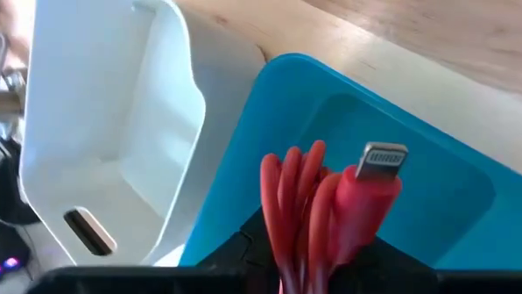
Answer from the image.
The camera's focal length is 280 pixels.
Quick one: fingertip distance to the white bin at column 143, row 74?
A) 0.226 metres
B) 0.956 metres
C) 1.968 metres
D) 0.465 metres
A) 0.226 metres
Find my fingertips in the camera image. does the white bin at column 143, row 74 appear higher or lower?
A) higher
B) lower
A) higher
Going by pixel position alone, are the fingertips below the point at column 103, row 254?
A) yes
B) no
B) no
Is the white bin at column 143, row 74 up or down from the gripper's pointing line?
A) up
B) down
A) up
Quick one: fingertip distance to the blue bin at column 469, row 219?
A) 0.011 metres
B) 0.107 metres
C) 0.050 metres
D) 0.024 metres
B) 0.107 metres
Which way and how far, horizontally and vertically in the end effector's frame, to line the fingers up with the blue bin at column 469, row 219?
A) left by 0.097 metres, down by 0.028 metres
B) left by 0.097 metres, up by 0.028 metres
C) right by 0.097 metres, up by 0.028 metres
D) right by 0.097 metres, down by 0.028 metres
D) right by 0.097 metres, down by 0.028 metres
